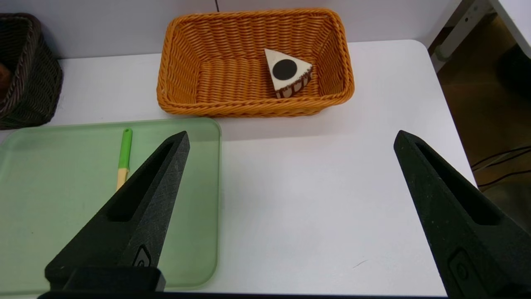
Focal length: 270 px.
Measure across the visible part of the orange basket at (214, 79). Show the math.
True size: about 29.7 cm
Edge pixels: (160, 69), (349, 60)
Apparent size = sqrt((349 - 160)^2 + (69 - 60)^2) = 189 px
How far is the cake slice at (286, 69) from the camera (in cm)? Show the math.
True size: about 6.9 cm
Edge pixels: (270, 74), (311, 64)
Apparent size = sqrt((311 - 270)^2 + (74 - 64)^2) = 42 px
Depth = focal length * true size / apparent size = 270 * 6.9 / 42 = 44.4 cm
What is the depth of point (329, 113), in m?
0.482
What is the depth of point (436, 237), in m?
0.087
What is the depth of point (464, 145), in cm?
127.4
